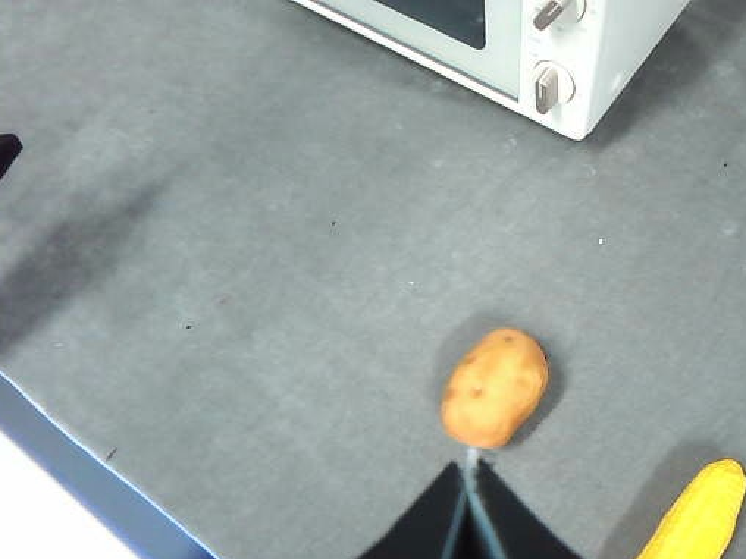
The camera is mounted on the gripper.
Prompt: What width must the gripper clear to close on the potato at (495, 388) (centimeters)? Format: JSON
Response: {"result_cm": 5.9}

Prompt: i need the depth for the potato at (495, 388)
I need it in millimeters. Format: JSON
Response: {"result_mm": 442}

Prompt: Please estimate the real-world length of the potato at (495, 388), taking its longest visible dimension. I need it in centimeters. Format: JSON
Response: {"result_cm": 8.8}

